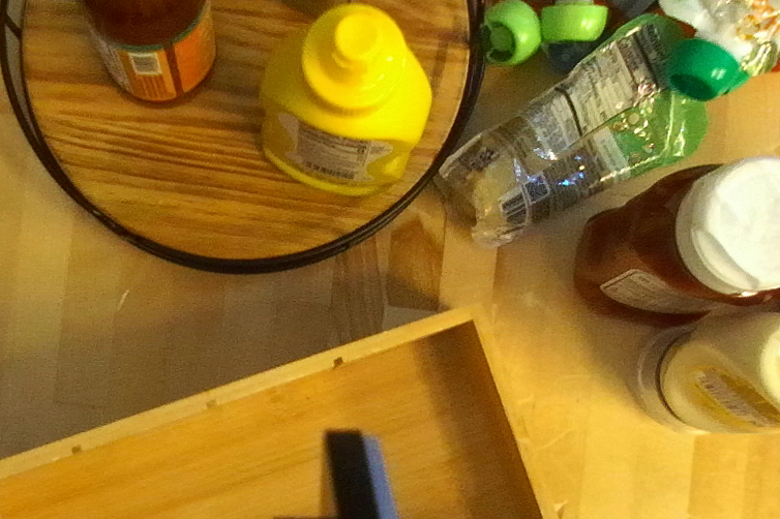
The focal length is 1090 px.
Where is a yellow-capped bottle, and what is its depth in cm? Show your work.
Pixel: (346, 90)
Opposite edges: (265, 70), (425, 124)
Apparent span = √((425 - 265)² + (124 - 70)²) = 169 px
Real span ≈ 6.9 cm
Distance = focal length × real span / apparent span = 1090 × 6.9 / 169 = 44.5 cm
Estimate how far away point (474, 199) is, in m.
0.537
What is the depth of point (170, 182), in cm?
55.2
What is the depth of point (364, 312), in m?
0.574
